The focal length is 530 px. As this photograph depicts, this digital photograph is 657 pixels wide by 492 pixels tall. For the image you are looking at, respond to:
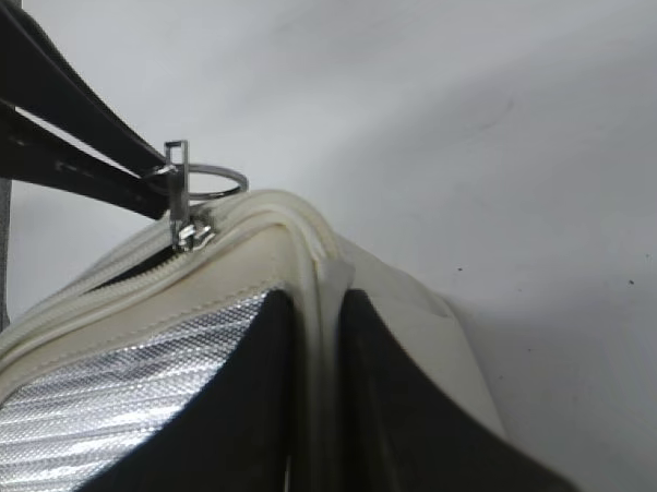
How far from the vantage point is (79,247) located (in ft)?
1.096

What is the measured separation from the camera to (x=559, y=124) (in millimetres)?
223

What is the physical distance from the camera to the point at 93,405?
0.123 metres

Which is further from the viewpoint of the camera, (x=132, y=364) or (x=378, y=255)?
(x=378, y=255)

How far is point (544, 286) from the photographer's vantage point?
0.699 ft

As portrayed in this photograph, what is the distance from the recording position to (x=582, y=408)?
0.200 meters

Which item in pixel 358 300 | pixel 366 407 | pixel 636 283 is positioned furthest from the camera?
pixel 636 283

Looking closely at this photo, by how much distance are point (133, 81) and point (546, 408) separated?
11.91 inches

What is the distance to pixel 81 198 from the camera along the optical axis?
0.345 m

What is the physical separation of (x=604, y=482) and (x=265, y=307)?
0.154 metres

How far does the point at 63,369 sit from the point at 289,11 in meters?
0.241

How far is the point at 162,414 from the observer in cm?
11.6

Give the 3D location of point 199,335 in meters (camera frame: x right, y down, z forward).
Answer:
(-0.027, 0.019, 0.114)

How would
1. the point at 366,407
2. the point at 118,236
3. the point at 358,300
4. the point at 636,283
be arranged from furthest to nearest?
the point at 118,236 > the point at 636,283 > the point at 358,300 > the point at 366,407

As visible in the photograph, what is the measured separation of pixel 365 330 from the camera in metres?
0.099

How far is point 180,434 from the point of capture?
70mm

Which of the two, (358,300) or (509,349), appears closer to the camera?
(358,300)

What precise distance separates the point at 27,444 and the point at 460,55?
22.5 cm

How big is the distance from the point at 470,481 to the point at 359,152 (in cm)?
21.5

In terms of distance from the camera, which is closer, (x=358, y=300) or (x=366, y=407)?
(x=366, y=407)

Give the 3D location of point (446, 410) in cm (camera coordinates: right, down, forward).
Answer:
(1.6, 2.3, 7.5)

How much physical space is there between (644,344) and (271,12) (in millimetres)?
250

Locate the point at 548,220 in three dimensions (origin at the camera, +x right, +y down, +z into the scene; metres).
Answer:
(0.088, -0.010, 0.217)
